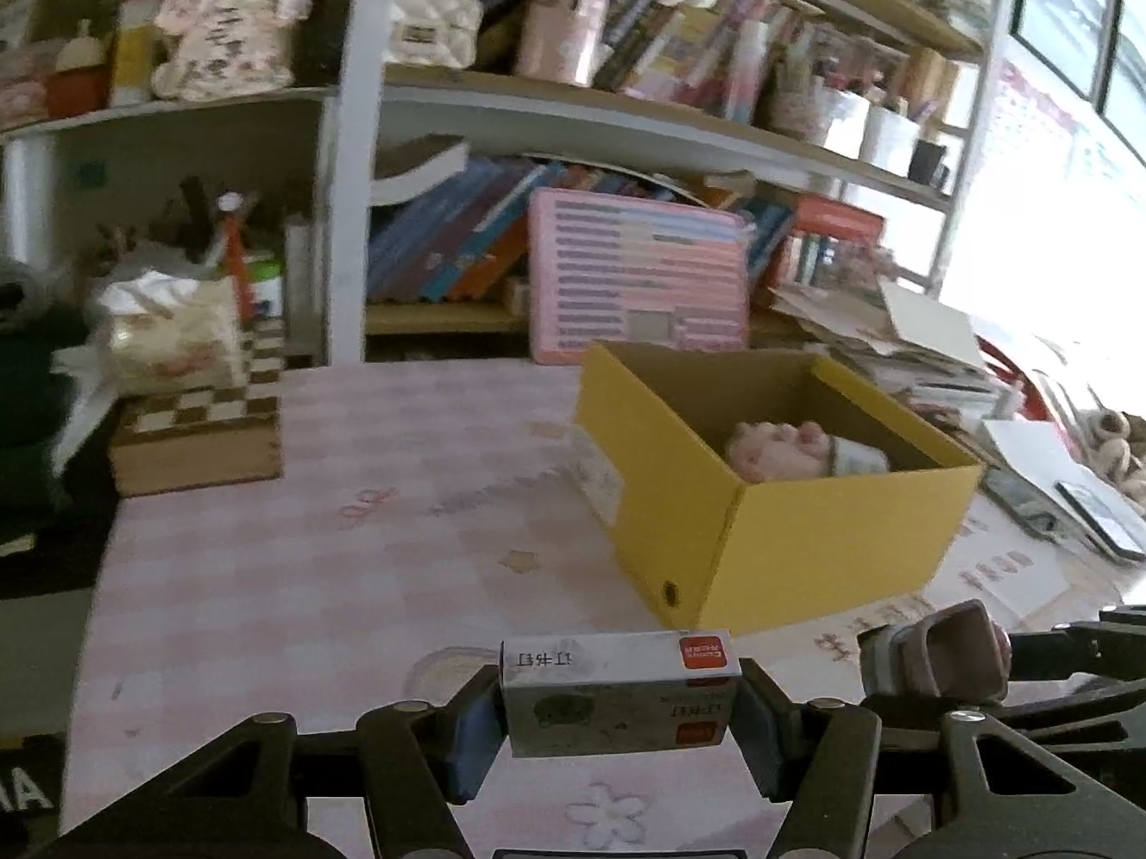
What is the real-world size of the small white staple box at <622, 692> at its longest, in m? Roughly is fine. 0.05
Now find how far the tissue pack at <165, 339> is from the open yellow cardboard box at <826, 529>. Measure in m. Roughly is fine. 0.51
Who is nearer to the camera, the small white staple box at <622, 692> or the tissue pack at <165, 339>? small white staple box
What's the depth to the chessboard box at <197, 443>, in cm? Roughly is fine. 41
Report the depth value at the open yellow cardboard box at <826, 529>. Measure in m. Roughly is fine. 0.38
